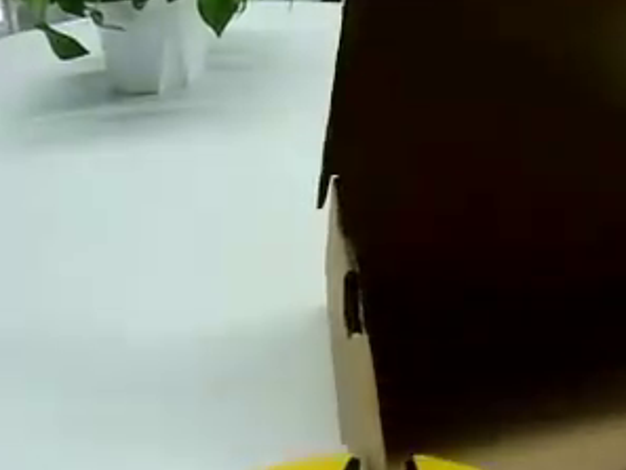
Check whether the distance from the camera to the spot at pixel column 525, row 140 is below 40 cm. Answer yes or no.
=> Yes
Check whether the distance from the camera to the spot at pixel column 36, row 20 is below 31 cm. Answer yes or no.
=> No
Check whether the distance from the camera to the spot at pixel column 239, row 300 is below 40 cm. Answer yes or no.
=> Yes
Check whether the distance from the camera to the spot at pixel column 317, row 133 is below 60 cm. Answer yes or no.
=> Yes
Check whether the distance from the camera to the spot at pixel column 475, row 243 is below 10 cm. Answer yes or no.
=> No
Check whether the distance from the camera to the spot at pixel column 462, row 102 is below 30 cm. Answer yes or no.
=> Yes
